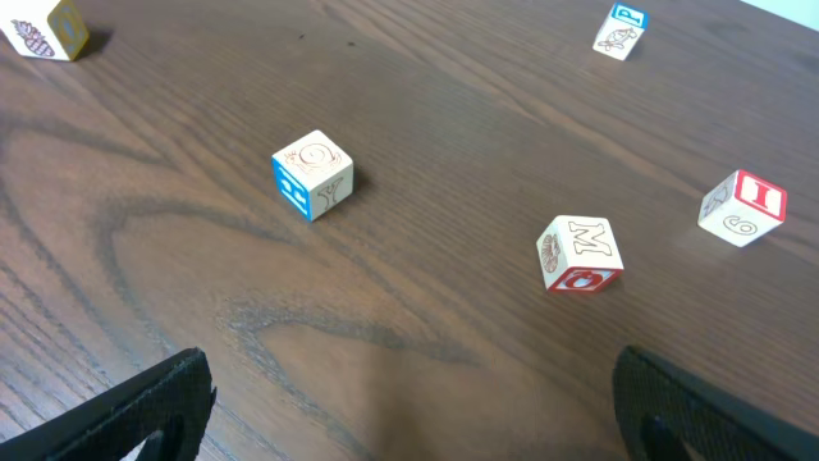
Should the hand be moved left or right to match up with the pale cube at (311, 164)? My answer: left.
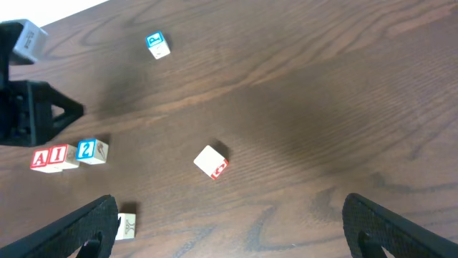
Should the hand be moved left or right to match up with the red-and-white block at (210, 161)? My answer: left.
